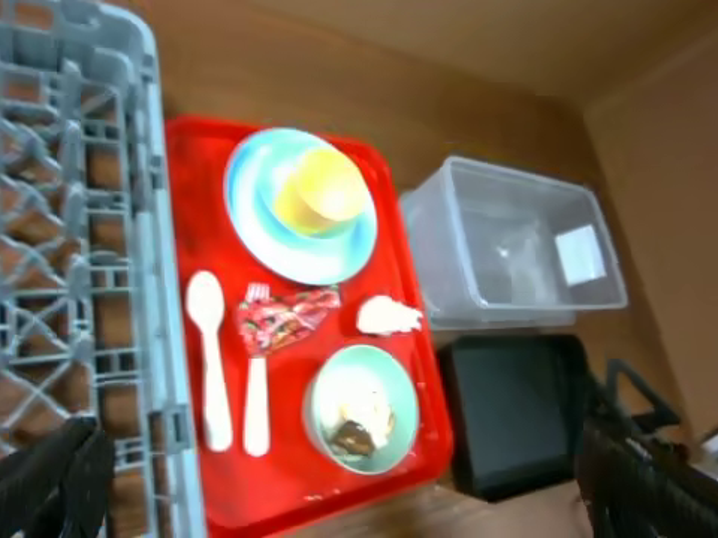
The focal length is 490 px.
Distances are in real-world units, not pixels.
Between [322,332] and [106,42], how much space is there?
1.092 feet

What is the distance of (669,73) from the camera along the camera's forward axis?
0.861 m

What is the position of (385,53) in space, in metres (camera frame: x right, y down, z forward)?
(0.039, -0.322, 0.724)

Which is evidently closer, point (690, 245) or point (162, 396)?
point (162, 396)

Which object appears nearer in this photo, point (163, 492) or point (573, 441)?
point (163, 492)

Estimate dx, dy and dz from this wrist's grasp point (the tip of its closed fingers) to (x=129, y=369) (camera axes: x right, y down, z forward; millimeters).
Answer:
(-187, 50, 300)

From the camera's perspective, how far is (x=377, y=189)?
24.29 inches

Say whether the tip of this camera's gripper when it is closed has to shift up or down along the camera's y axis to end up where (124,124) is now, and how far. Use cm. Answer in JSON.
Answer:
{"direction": "up", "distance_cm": 17.1}

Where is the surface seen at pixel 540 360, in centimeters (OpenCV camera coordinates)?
(25.2, 12.8, 68.0)

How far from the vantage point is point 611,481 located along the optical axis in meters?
0.083

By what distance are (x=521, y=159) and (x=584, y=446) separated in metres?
0.798

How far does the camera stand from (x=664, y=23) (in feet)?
2.580

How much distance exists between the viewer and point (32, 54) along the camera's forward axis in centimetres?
40.5

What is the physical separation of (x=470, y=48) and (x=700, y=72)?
15.86 inches

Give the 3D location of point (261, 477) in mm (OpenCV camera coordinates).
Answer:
(-87, 185, 427)

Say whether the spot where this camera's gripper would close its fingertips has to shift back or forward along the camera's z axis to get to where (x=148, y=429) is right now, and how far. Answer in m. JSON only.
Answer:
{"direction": "forward", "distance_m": 0.291}

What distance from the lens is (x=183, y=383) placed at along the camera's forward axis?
32.9 centimetres

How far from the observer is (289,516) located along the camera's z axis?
16.87 inches

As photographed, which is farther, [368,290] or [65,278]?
[368,290]

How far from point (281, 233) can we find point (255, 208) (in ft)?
0.127

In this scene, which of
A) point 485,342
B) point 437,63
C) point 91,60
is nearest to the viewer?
point 91,60

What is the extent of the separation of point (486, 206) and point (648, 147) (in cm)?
40.6

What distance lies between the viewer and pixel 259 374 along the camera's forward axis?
453 millimetres

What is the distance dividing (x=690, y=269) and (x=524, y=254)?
0.332m

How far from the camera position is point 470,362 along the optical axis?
23.91 inches

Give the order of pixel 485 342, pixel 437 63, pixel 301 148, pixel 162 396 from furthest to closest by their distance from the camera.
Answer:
1. pixel 437 63
2. pixel 485 342
3. pixel 301 148
4. pixel 162 396

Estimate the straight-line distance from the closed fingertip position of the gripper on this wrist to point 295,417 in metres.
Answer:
0.388
